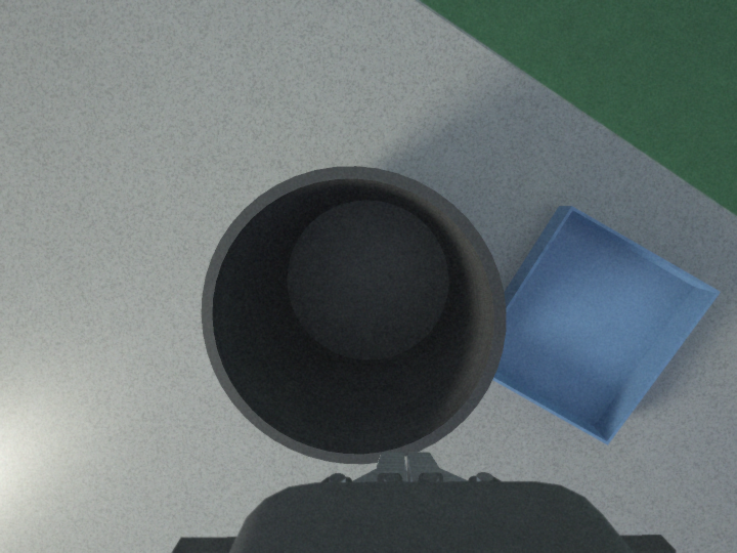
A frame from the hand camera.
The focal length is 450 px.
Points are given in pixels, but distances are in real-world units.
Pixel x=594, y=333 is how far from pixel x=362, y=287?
roughly 0.15m
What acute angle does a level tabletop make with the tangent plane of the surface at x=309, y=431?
roughly 90 deg
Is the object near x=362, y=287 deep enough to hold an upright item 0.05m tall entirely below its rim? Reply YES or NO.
YES
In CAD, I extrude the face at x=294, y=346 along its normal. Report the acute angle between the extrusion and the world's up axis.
roughly 82 deg
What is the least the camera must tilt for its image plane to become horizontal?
roughly 10 deg
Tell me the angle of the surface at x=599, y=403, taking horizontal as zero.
roughly 0 deg
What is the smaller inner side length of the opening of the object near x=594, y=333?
roughly 0.09m
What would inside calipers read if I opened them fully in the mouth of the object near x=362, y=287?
roughly 0.12m
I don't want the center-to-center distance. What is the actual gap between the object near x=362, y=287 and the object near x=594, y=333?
roughly 0.02m
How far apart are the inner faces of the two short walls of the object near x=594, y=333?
roughly 0.10m
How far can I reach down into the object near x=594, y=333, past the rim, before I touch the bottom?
roughly 0.02m
